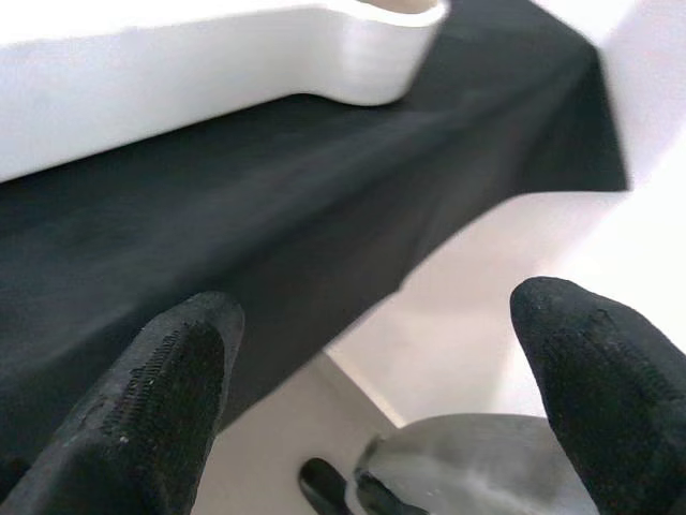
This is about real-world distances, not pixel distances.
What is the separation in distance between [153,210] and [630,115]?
38.0 centimetres

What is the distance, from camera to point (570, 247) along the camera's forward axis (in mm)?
421

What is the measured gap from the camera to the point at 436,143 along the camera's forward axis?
220mm

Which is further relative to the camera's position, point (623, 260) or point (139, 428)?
point (623, 260)

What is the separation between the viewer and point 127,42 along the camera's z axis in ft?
0.424

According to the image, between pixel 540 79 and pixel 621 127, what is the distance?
4.86 inches

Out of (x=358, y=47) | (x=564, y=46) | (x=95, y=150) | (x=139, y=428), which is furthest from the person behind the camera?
(x=564, y=46)

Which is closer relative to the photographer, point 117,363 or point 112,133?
point 117,363

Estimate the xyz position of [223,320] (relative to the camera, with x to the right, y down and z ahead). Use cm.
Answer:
(-2.5, 1.3, 9.0)

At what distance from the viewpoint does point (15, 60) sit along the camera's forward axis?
0.380ft

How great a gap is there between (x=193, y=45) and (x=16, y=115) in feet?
0.189

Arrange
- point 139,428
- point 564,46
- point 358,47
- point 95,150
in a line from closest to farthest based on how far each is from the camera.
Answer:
point 139,428 < point 95,150 < point 358,47 < point 564,46

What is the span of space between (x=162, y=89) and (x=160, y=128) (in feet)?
0.051

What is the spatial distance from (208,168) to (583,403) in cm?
14.3

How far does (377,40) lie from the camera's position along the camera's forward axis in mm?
178

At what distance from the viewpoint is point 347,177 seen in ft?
0.587

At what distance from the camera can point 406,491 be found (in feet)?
1.438

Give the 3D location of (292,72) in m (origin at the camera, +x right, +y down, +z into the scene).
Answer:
(-0.023, -0.078, 0.185)

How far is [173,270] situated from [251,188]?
52mm

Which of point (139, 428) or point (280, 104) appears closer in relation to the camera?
point (139, 428)

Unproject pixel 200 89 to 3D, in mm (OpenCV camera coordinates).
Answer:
(-54, -62, 160)

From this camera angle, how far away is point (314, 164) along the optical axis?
0.178m

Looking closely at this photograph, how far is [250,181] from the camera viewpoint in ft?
0.539
